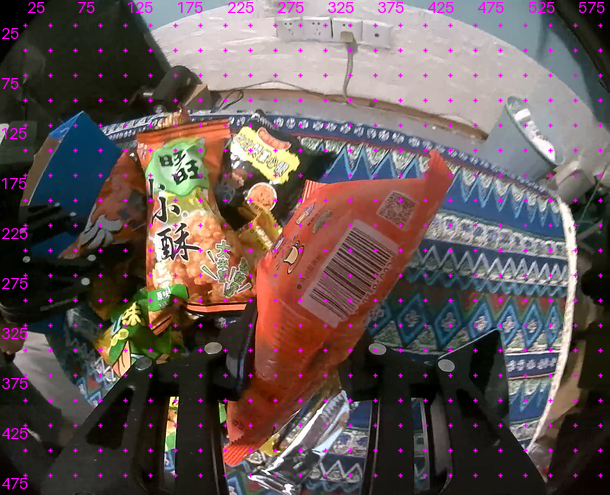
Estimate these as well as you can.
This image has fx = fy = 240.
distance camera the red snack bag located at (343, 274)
Approximately 0.06 meters.
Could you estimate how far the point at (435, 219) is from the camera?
Approximately 0.19 meters.
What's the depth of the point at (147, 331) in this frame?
Approximately 0.12 meters.
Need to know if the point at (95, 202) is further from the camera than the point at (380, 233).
Yes.
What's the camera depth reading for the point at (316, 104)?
Approximately 0.73 meters.
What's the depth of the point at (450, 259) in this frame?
Approximately 0.18 meters.
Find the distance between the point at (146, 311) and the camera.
Approximately 0.13 meters.
